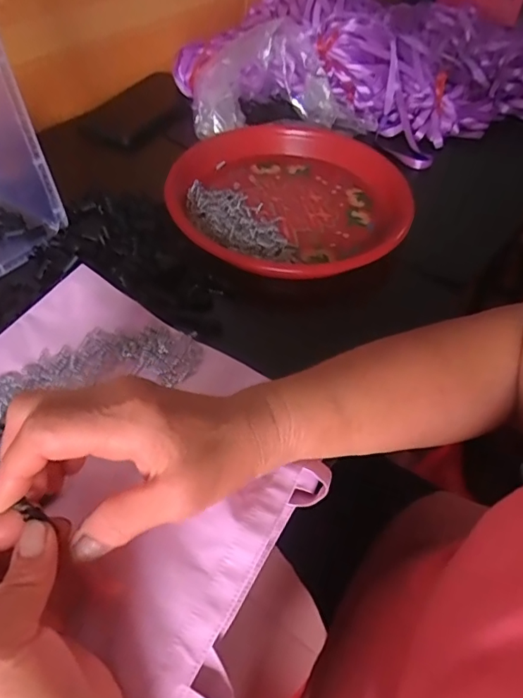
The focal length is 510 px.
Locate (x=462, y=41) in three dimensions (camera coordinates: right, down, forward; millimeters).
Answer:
(287, -441, 736)

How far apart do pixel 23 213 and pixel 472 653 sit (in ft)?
1.56

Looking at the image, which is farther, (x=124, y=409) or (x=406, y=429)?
(x=406, y=429)

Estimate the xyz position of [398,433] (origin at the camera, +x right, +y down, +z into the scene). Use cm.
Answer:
(8.7, 5.4, 32.7)

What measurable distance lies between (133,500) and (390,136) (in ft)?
1.79

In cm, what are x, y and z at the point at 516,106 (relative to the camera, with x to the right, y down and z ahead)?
(33.3, -31.6, 67.1)

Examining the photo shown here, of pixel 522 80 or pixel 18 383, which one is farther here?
pixel 522 80

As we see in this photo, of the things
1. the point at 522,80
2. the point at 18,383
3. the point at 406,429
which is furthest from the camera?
the point at 522,80

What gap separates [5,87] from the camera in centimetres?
38.3

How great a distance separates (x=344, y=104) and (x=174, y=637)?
59.0 cm

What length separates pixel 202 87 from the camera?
58.5cm

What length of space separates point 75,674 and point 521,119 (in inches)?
30.36

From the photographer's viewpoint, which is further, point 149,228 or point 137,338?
point 149,228

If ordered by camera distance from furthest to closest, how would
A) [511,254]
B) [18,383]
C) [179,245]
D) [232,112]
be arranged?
[511,254] > [232,112] > [179,245] > [18,383]

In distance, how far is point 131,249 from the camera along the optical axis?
1.475 feet

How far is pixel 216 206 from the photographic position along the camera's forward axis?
0.51 meters

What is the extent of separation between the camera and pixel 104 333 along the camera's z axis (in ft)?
1.31

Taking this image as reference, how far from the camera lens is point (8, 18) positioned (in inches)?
20.96

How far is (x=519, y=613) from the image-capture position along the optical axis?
0.755 feet

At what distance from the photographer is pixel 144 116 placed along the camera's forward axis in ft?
1.95

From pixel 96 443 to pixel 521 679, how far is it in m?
0.21

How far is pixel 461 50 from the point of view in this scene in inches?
28.56

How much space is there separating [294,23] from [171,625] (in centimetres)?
61.3
